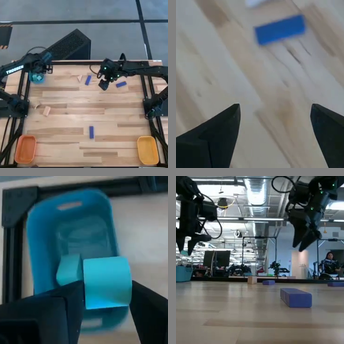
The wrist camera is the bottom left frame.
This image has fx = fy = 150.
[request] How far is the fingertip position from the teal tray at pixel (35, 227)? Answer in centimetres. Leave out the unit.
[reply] 14.0
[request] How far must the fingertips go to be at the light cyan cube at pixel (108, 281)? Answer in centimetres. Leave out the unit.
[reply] 1.6
